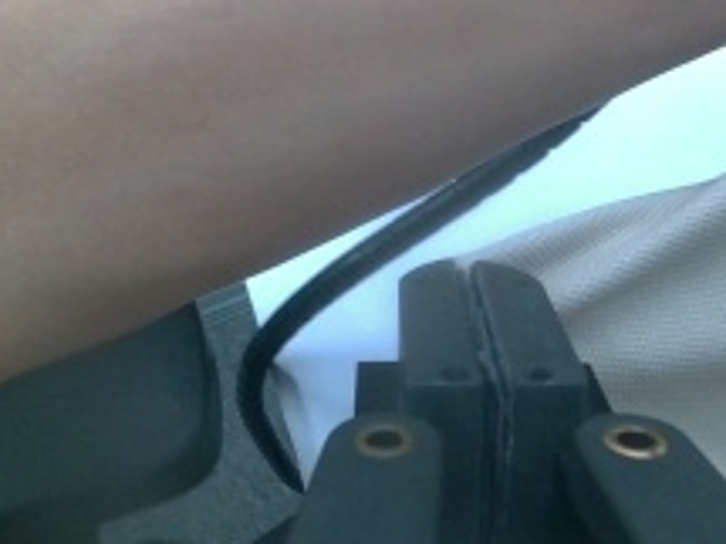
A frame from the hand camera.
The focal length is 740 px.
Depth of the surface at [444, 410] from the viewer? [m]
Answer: I'd estimate 0.078 m.
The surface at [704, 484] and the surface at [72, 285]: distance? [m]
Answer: I'd say 0.114 m.
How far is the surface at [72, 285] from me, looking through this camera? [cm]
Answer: That's 13.9 cm.
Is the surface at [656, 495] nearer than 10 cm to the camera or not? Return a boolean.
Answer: True
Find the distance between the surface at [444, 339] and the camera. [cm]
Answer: Close to 8.7 cm.
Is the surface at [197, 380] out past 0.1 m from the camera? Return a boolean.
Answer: True
